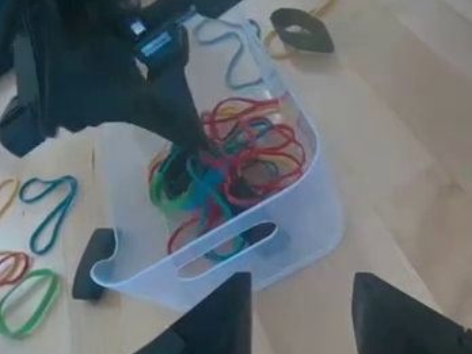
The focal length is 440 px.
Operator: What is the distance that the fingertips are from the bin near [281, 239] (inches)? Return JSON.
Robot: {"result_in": 5.1}
